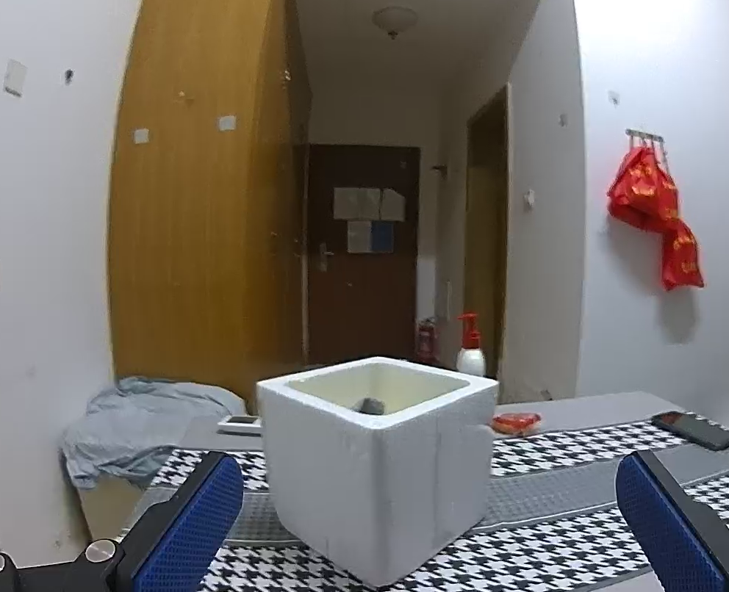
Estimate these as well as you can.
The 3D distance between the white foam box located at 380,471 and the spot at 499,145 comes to 3.0 meters.
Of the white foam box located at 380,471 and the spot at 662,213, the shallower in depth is the white foam box located at 380,471.
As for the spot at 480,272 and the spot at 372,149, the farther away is the spot at 372,149.
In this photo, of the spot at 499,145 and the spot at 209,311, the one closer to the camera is the spot at 209,311.
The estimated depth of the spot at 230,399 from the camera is 1.6 meters.
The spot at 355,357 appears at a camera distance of 4.2 meters.
